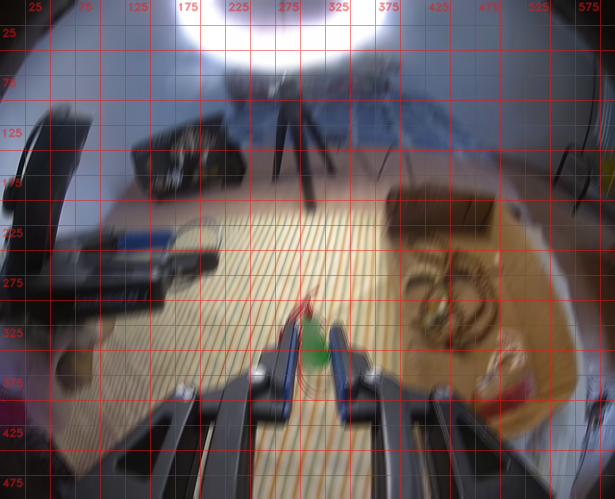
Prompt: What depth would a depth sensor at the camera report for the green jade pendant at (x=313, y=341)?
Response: 12.3 cm

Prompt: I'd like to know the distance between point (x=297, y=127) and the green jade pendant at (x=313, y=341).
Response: 28.5 cm

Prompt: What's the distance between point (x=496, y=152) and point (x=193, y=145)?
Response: 188.6 cm

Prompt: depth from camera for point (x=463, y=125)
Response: 113.8 cm

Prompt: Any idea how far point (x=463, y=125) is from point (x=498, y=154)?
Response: 36.2 cm

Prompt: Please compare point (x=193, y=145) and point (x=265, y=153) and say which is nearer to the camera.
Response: Point (x=193, y=145)

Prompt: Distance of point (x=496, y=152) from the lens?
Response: 117.7 cm

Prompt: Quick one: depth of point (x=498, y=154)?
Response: 116.3 cm

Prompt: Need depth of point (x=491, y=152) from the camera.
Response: 117.1 cm

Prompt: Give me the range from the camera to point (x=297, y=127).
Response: 28.7 cm

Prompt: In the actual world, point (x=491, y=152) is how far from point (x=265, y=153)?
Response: 165.4 cm

